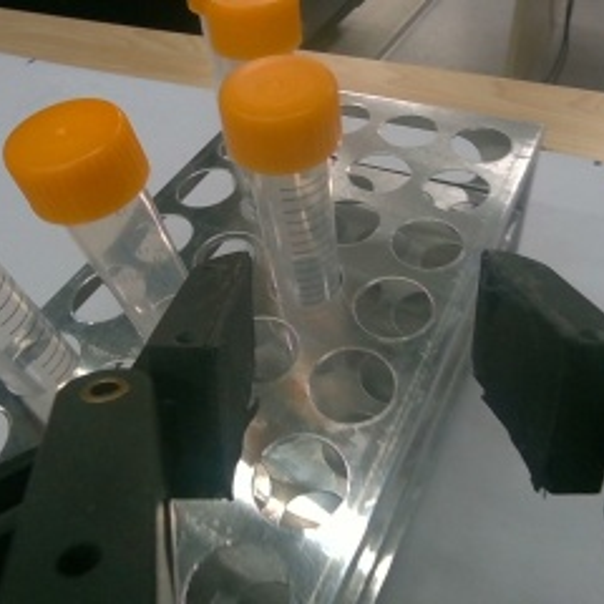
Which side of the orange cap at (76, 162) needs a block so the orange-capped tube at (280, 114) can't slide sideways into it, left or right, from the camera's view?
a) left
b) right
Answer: b
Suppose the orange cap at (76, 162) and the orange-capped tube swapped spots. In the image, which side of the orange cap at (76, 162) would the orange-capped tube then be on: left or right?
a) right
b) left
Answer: b
